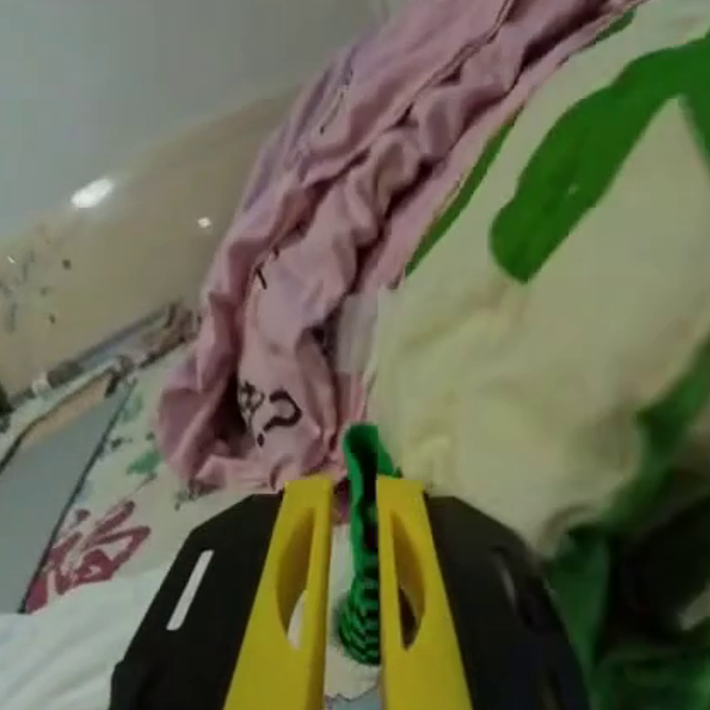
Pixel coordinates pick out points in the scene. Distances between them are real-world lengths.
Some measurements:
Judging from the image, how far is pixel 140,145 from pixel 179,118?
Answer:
0.28 m
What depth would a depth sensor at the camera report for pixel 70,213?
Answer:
2.64 m
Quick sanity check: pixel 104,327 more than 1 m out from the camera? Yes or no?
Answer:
yes
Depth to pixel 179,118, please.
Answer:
2.72 m
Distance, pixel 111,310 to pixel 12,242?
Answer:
0.80 m
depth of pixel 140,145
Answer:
2.71 m
